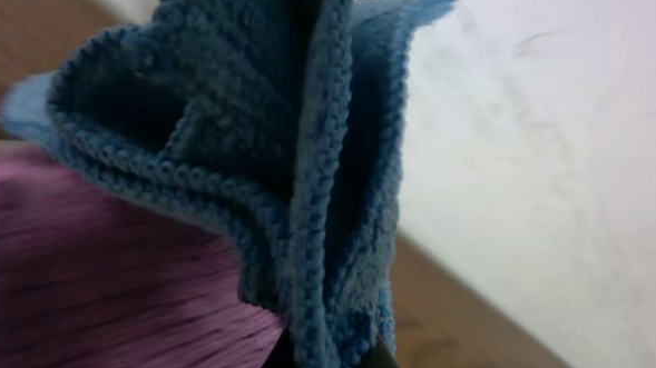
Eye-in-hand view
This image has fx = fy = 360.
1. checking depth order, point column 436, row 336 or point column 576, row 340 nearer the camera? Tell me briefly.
point column 436, row 336
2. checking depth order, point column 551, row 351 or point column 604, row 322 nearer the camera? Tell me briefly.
point column 604, row 322
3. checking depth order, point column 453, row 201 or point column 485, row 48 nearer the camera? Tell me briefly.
point column 485, row 48
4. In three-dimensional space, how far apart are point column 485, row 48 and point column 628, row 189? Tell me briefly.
~7.0 inches
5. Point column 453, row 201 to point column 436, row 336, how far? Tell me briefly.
approx 6.0 inches
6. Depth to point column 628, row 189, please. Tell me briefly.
Depth: 11.0 inches.
